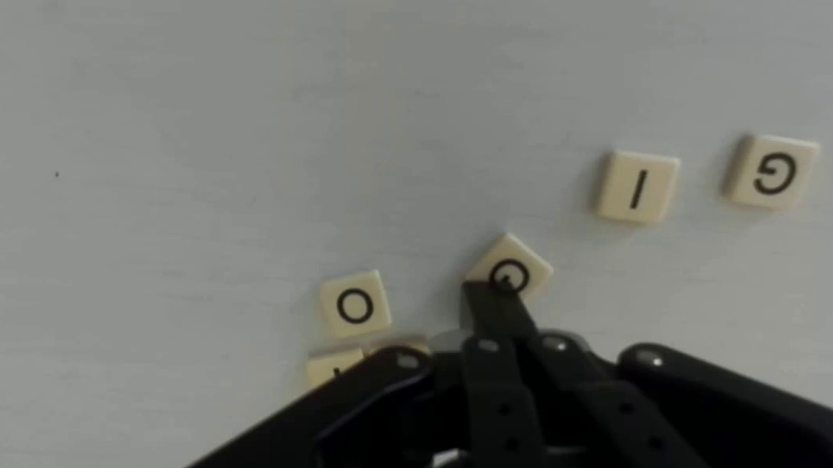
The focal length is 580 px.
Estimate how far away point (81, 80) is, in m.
0.15
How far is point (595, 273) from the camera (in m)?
0.17
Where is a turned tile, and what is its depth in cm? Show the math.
Pixel: (517, 261)
Opposite edges: (484, 253), (532, 292)
Span in pixels = √((532 − 484)² + (292 − 253)²) = 62 px
True span ≈ 1.9 cm
Depth = focal length × true span ÷ span in pixels = 580 × 1.9 ÷ 62 = 17.8 cm
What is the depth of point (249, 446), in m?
0.10
